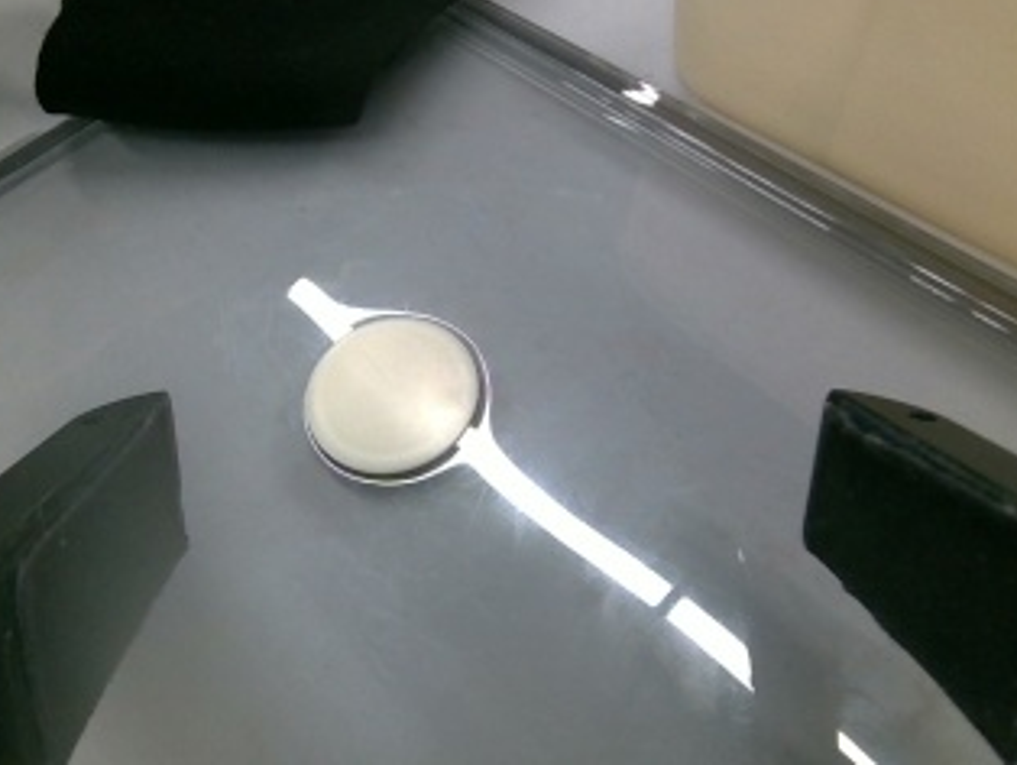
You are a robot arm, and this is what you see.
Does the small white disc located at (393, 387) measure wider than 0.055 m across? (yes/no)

No.

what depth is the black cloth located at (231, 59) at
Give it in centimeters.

19.9 cm.

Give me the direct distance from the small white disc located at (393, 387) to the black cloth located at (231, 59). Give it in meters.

0.119 m.

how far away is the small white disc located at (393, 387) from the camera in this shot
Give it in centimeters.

14.2 cm.

